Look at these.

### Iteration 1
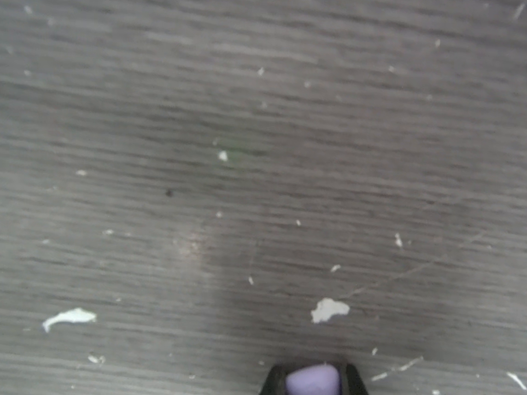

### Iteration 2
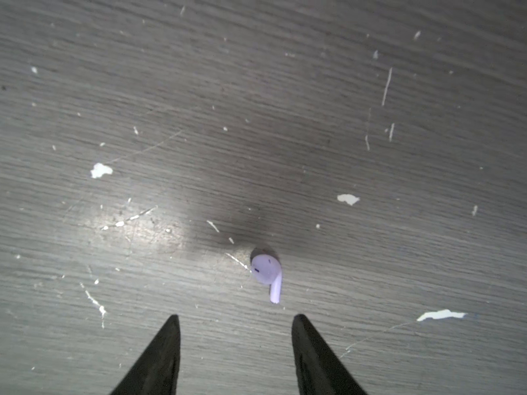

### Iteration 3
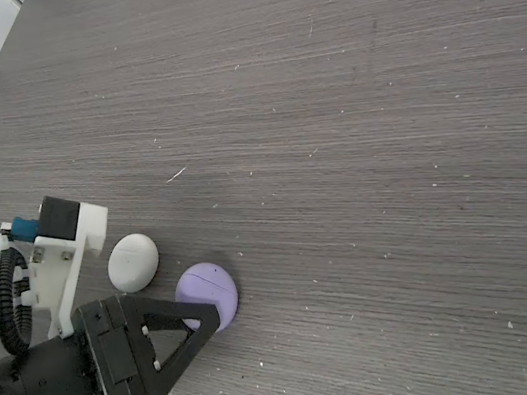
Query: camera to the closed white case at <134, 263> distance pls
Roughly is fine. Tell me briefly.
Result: Somewhere near 0.41 m.
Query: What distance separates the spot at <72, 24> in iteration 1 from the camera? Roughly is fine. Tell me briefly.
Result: Estimated at 0.08 m.
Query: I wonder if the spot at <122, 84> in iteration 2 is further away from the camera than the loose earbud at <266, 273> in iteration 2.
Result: nope
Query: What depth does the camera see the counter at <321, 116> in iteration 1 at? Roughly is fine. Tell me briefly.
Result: 0.07 m.
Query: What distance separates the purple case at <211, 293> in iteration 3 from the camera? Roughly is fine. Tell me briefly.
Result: Maybe 0.35 m.
